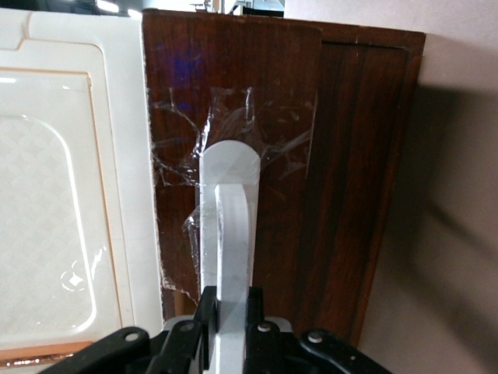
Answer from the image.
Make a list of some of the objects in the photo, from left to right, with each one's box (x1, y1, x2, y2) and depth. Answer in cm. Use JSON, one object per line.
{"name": "white cabinet door", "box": [0, 9, 162, 352], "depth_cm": 27.0}
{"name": "dark brown wooden cabinet", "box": [143, 10, 425, 344], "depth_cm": 28.2}

